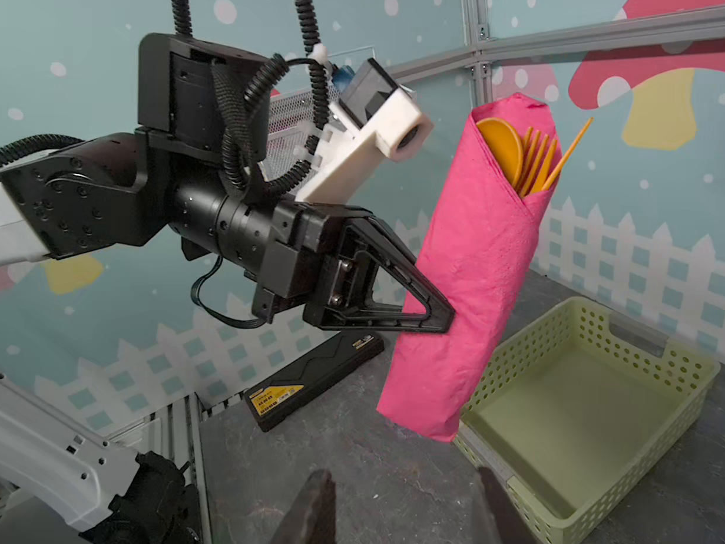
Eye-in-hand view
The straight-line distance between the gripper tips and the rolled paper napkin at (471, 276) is fourteen centimetres.
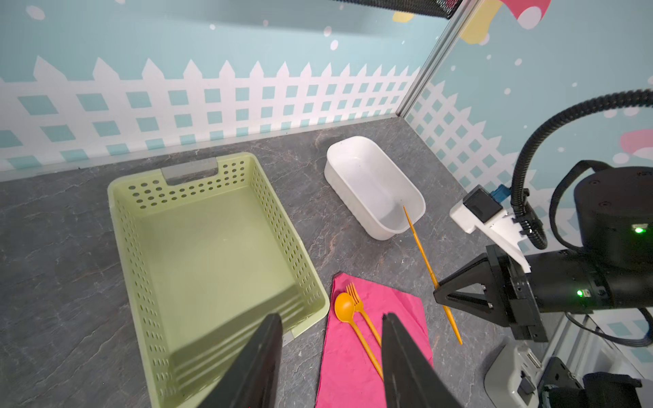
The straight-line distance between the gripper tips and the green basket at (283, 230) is thirty-two centimetres.
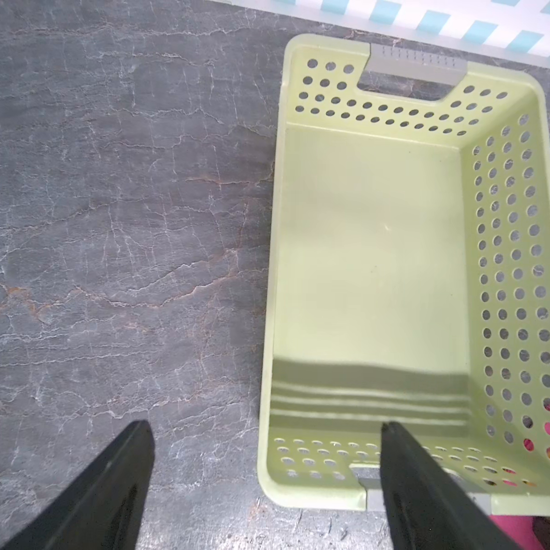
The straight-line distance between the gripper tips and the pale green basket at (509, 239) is twenty-seven centimetres.
